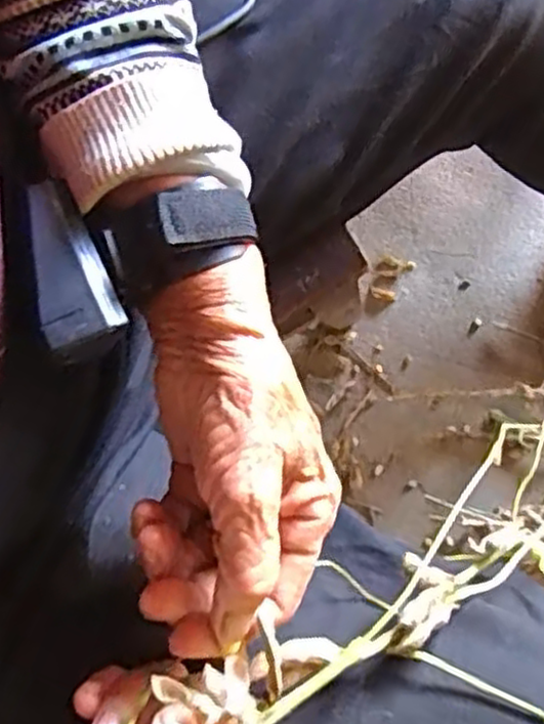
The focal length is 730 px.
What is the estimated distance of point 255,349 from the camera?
288 millimetres

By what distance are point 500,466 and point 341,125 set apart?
0.47 metres

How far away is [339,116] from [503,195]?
17.45 inches

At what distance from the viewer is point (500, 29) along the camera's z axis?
1.284 ft

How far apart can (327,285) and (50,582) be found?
8.99 inches

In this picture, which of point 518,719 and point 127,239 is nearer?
point 127,239

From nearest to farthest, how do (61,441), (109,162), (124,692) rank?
1. (109,162)
2. (124,692)
3. (61,441)

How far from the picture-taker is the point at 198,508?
0.34m

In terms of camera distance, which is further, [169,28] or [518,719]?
[518,719]

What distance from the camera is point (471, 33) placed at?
0.39 meters

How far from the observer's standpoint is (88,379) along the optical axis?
344mm

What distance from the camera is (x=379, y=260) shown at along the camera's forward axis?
2.616ft

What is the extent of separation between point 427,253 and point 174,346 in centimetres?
54.4

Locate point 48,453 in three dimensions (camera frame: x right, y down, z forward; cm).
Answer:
(-9.3, 3.3, 34.3)

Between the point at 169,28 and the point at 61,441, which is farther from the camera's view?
the point at 61,441

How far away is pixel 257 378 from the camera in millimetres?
286

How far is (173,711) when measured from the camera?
294mm

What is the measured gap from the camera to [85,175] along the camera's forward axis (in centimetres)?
28.2

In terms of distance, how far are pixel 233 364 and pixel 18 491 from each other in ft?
0.38

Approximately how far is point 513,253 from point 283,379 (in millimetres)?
568

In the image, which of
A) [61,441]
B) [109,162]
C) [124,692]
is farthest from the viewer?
[61,441]

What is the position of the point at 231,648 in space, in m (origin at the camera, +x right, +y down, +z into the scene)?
(-0.012, 0.096, 0.302)

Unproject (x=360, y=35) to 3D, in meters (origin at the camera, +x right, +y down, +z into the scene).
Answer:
(0.050, -0.187, 0.385)
